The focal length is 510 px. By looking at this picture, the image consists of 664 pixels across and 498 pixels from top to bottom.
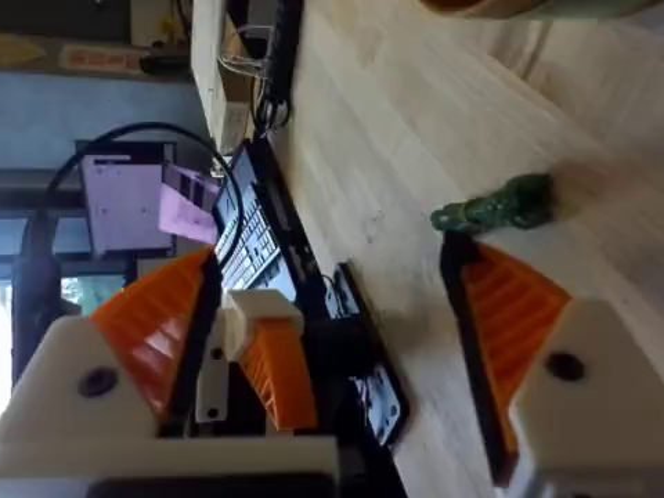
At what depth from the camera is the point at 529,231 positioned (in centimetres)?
33.3

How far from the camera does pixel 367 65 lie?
55.8cm

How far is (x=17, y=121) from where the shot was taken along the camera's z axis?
2.512 metres

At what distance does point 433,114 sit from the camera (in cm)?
43.8

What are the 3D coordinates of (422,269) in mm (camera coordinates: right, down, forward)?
(80, 18, 453)

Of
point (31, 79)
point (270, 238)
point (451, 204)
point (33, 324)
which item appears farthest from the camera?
point (31, 79)

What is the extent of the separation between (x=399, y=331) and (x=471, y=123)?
0.208m

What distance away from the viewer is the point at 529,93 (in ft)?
1.098

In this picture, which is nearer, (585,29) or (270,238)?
(585,29)

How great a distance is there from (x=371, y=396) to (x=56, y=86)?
273.3cm

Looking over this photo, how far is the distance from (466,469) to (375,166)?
30.1 centimetres

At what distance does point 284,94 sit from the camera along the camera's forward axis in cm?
82.4

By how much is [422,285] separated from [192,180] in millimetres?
1778

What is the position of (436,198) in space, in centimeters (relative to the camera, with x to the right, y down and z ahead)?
(8.8, -4.3, 43.3)

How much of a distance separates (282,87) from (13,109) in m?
2.325

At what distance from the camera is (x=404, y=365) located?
48.1 centimetres

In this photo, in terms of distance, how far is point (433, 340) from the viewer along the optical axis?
43.6 centimetres

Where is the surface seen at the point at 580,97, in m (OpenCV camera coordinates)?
(0.144, -0.088, 0.298)

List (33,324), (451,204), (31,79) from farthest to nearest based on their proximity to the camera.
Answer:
(31,79) > (451,204) > (33,324)

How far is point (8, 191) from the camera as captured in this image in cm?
249.9

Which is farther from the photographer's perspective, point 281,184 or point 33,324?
point 281,184

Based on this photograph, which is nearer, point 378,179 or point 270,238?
point 378,179

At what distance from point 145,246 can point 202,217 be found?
299mm
